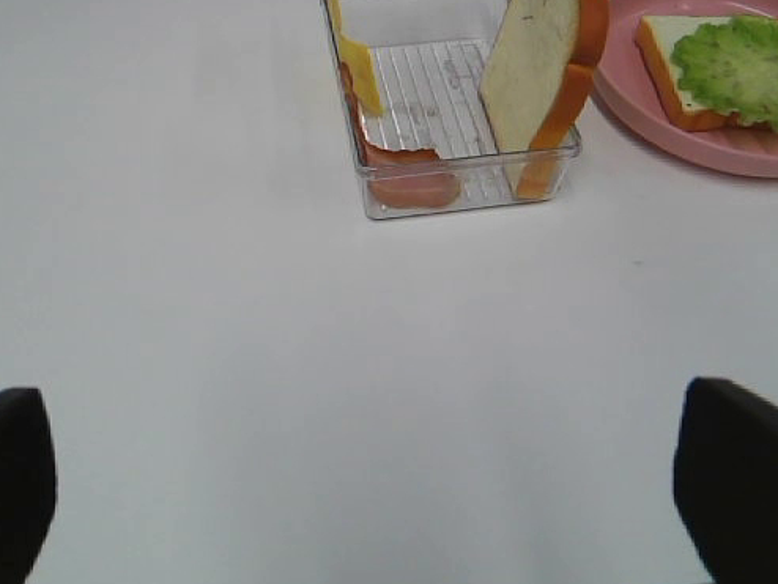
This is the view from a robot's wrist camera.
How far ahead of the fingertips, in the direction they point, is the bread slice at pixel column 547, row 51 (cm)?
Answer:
About 34.7 cm.
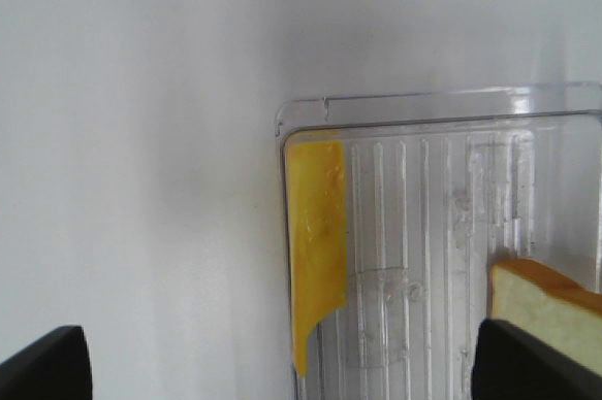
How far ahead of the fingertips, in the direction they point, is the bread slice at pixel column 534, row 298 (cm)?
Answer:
About 9.5 cm.
